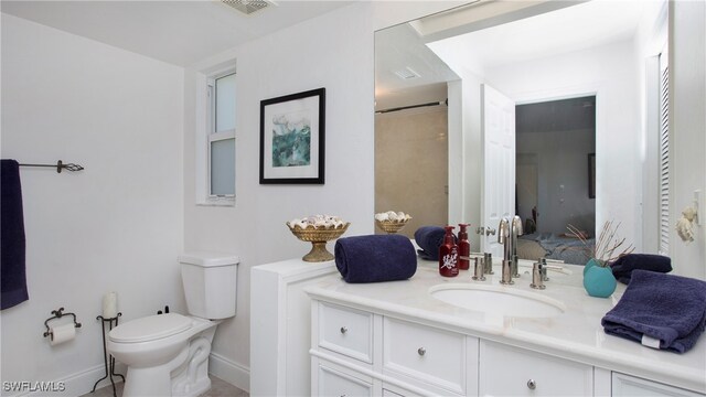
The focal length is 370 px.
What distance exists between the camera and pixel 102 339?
2408mm

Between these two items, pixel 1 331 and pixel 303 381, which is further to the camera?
pixel 1 331

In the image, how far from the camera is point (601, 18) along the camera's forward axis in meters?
1.34

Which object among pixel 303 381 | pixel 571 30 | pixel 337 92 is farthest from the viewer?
pixel 337 92

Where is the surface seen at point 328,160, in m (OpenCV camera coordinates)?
(-0.14, -0.21, 1.99)

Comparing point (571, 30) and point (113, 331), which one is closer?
point (571, 30)

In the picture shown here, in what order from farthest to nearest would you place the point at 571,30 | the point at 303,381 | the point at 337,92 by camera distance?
1. the point at 337,92
2. the point at 303,381
3. the point at 571,30

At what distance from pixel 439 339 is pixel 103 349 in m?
2.40

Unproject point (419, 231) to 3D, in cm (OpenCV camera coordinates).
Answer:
(32, 16, 174)

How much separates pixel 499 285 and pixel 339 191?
927 mm

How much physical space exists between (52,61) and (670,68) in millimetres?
3013

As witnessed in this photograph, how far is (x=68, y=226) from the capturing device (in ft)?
7.41

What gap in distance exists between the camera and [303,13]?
6.54 ft

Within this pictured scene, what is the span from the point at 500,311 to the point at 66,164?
2539 mm

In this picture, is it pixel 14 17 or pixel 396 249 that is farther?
pixel 14 17

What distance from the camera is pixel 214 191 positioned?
2.81 meters

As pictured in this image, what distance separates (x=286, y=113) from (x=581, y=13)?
1498 mm

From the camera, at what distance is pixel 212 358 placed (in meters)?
2.59

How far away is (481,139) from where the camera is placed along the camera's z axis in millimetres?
1607

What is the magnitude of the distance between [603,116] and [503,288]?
73cm

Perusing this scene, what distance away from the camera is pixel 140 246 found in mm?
2605

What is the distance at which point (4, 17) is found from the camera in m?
2.00

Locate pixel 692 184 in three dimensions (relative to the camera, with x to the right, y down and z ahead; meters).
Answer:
(0.96, -0.04, 1.03)
